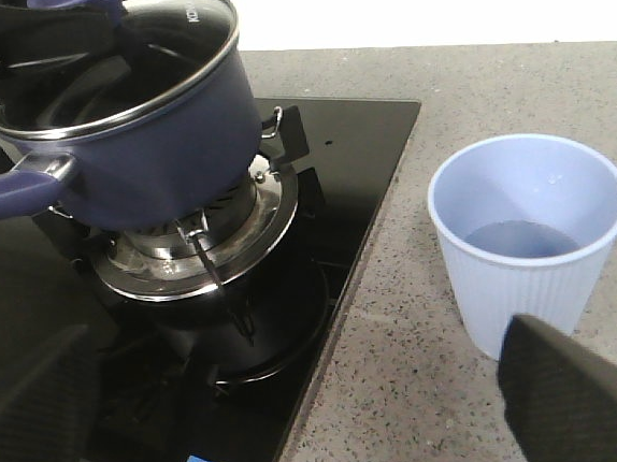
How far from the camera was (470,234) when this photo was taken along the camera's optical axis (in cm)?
29.6

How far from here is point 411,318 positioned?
1.087ft

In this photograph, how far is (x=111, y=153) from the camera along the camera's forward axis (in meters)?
0.290

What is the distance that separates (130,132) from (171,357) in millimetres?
151

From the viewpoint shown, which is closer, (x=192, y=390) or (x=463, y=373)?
(x=463, y=373)

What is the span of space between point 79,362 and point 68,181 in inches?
8.46

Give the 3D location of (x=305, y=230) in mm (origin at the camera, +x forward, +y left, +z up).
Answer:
(397, 2, 0)

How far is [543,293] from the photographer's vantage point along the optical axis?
0.231 meters

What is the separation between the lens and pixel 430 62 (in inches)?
20.42

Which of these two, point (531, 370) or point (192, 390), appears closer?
point (531, 370)

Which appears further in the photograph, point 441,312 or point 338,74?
point 338,74

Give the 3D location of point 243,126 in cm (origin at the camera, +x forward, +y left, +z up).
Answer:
(34.5, 4.3, 6.9)

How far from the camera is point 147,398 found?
33.1 cm

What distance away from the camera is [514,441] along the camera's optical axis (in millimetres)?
271

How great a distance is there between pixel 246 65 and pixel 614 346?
0.471 metres

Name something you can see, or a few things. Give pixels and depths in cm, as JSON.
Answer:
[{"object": "cup", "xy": [530, 237], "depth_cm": 29.0}]

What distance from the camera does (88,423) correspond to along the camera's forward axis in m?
0.111

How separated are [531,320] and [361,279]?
24.9 cm
